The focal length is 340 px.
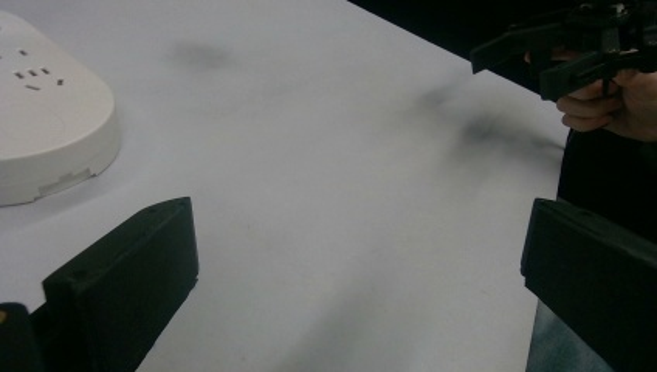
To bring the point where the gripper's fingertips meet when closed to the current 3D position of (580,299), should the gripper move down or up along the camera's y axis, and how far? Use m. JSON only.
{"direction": "down", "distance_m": 0.017}

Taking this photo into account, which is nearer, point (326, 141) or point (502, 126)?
point (326, 141)

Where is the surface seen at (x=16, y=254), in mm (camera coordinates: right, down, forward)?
(-142, 31, 151)

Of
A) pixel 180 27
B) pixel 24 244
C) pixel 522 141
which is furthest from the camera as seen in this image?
pixel 522 141

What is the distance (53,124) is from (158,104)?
90 mm

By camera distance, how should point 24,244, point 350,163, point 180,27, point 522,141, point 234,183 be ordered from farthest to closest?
1. point 522,141
2. point 180,27
3. point 350,163
4. point 234,183
5. point 24,244

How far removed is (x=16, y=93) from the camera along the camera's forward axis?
179 millimetres

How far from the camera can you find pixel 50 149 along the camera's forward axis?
0.524ft

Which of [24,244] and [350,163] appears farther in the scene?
[350,163]

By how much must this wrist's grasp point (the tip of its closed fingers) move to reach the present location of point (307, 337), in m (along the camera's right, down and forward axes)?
(-0.020, 0.065, 0.047)

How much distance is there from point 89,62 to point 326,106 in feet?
0.651

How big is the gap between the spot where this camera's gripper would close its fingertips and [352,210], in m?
0.119

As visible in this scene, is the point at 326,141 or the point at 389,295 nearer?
the point at 389,295

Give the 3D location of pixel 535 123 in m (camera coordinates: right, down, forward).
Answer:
(0.271, -0.083, 0.438)

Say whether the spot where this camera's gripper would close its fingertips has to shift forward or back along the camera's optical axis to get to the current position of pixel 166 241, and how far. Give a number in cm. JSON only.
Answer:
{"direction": "back", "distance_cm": 4.0}

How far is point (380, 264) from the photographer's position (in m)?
0.205

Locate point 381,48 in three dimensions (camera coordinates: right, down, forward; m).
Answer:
(0.075, -0.195, 0.475)

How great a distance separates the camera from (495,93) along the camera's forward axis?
18.60 inches

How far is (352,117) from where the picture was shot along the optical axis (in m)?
0.322

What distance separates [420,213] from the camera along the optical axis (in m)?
0.250

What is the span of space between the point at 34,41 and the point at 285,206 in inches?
7.65

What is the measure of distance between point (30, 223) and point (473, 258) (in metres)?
0.256

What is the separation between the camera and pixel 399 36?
53.6 centimetres

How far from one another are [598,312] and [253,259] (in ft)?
0.495

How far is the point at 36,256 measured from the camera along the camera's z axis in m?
0.153

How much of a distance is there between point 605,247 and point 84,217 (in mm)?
211

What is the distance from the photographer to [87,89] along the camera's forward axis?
0.198 m
